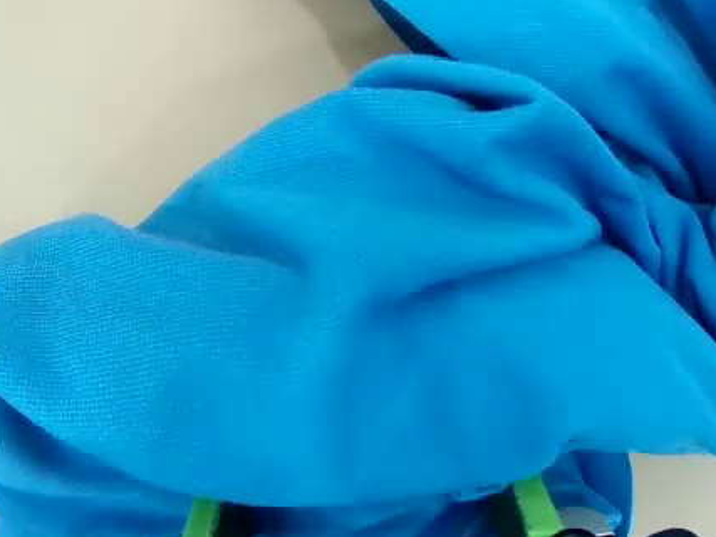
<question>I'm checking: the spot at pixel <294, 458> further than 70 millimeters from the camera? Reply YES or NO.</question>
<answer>YES</answer>
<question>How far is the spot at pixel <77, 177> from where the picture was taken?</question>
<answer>175 millimeters</answer>
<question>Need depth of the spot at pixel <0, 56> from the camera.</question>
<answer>173 millimeters</answer>
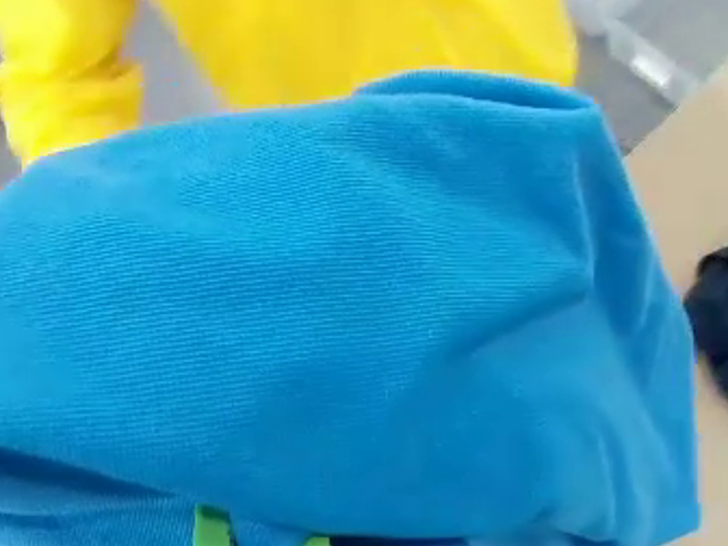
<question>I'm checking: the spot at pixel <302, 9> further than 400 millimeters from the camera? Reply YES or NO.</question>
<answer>YES</answer>
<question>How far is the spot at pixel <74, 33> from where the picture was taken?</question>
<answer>582 millimeters</answer>
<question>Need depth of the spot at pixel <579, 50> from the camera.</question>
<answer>1923 millimeters</answer>
